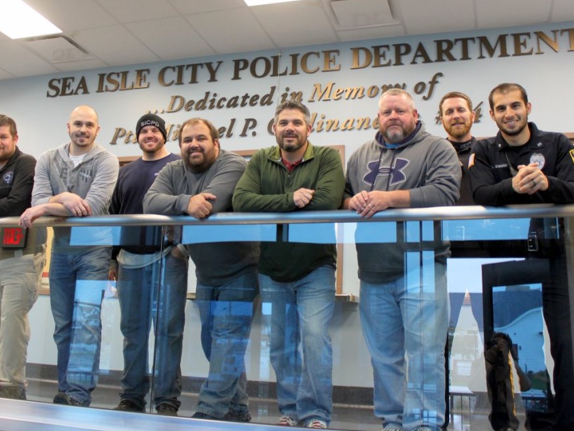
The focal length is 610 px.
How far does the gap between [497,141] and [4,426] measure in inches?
113

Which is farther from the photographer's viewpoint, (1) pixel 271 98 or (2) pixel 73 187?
(1) pixel 271 98

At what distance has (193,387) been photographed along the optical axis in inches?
114

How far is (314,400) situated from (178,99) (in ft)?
14.6

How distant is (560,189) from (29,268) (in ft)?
8.91

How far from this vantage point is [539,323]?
8.06 ft

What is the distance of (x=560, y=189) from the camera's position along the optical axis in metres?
2.49

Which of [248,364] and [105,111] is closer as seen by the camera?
[248,364]

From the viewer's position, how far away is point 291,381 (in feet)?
8.87

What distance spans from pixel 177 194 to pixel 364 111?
296 centimetres

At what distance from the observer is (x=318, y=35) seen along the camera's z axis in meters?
5.82

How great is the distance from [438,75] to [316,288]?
3.53 m

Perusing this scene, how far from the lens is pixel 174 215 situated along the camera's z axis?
3.06m

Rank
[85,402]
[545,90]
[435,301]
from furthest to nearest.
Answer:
[545,90]
[85,402]
[435,301]

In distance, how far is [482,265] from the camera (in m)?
2.52

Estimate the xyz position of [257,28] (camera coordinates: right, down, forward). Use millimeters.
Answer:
(-275, -1763, 5705)

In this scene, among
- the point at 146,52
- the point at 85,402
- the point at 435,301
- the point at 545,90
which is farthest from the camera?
the point at 146,52

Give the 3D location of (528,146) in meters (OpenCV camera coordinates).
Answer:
(1.12, -0.32, 2.83)

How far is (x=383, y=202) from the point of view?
2638mm

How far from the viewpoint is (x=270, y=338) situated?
275cm

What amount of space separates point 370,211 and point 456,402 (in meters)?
0.86

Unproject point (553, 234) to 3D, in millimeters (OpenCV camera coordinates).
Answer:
(1082, 78, 2480)

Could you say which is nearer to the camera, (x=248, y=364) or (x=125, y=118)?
(x=248, y=364)
